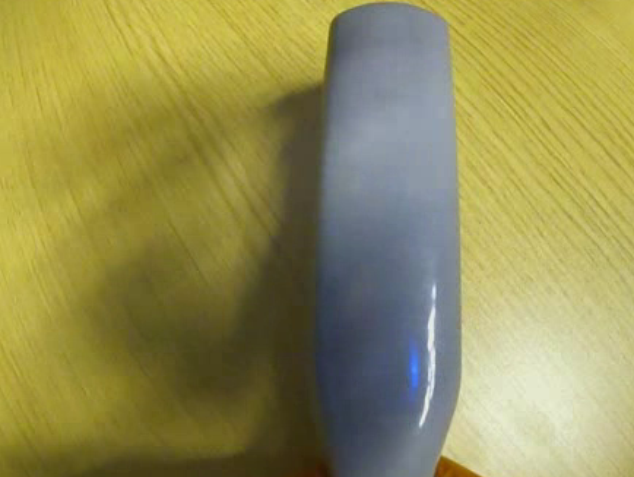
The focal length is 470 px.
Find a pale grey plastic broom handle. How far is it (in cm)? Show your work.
Position in the image: (389, 147)
Edges: (317, 387), (457, 387)
Span in pixels = 457 - 317 = 140 px
Physical span ≈ 3.1 cm
Depth = focal length · physical span / span in pixels = 470 · 3.1 / 140 = 10.4 cm
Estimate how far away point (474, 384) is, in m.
0.148
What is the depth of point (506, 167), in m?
0.172
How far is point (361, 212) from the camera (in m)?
0.102
